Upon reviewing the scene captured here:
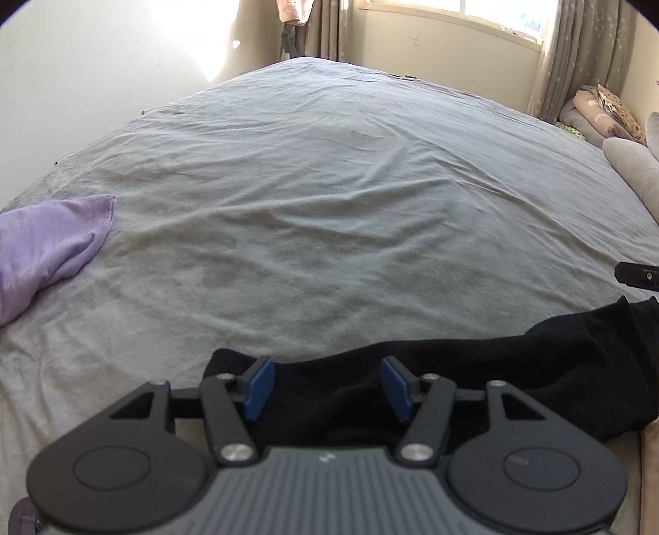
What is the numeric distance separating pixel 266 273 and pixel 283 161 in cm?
20.0

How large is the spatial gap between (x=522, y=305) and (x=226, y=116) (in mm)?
585

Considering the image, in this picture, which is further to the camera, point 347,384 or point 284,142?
point 284,142

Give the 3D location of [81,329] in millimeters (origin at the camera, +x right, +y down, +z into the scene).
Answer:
(-193, 30, 184)

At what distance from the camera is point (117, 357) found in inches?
6.84

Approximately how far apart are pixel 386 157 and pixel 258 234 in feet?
0.785

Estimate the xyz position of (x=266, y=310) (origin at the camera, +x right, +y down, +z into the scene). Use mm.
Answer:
(-42, 13, 211)

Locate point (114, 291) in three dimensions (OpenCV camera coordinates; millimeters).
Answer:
(-179, 0, 214)

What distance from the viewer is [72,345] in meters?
0.173

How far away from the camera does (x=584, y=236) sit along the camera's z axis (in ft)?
1.032

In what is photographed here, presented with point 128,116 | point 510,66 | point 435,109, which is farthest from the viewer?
point 510,66

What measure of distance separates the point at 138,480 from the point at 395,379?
3.76 inches

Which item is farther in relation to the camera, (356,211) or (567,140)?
(567,140)

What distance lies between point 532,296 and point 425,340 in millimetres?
139

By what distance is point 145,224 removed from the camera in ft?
0.885

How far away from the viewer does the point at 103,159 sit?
0.373 metres

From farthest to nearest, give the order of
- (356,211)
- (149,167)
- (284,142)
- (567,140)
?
(567,140), (284,142), (149,167), (356,211)

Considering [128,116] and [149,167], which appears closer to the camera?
[149,167]

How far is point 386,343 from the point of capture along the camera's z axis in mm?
182

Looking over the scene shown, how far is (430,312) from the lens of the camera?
0.218 m

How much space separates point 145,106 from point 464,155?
4.661 feet

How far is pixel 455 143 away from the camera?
48.7 cm

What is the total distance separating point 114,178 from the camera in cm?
33.7
